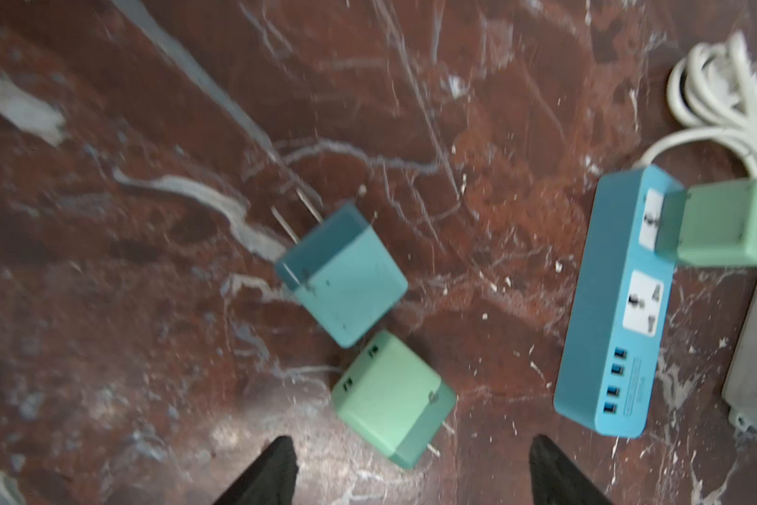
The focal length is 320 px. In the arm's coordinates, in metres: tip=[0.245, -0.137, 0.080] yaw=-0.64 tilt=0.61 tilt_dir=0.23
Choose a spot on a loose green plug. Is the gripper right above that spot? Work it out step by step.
Loose green plug: pixel (393, 398)
Going straight down, the gripper lands at: (364, 397)
Error right in the image ~ 0.013 m
Error up in the image ~ -0.002 m
Image right, in the arm's axes = (cos(yaw), sin(yaw)) = (cos(-0.64), sin(-0.64)) = (0.802, -0.597)
Image up, in the arm's axes = (-sin(yaw), cos(yaw)) = (0.597, 0.802)
Move = error right * image right + error up * image up = 0.013 * (0.802, -0.597) + (-0.002) * (0.597, 0.802) = (0.009, -0.009) m
Target = tip + move = (0.245, -0.137) + (0.009, -0.009) = (0.254, -0.146) m
Distance to move = sqrt(0.009**2 + (-0.009)**2) = 0.013 m
Lined up (within 0.02 m)? 0.013 < 0.02, so yes
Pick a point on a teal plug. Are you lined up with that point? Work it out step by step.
Teal plug: pixel (343, 275)
Going straight down, the gripper lands at: (364, 397)
Error right in the image ~ -0.009 m
Error up in the image ~ 0.049 m
Image right, in the arm's axes = (cos(yaw), sin(yaw)) = (cos(-0.64), sin(-0.64)) = (0.802, -0.597)
Image up, in the arm's axes = (-sin(yaw), cos(yaw)) = (0.597, 0.802)
Move = error right * image right + error up * image up = -0.009 * (0.802, -0.597) + 0.049 * (0.597, 0.802) = (0.022, 0.045) m
Target = tip + move = (0.245, -0.137) + (0.022, 0.045) = (0.267, -0.092) m
Distance to move = sqrt(0.022**2 + 0.045**2) = 0.050 m
Lined up (within 0.02 m)? 0.050 >= 0.02, so no
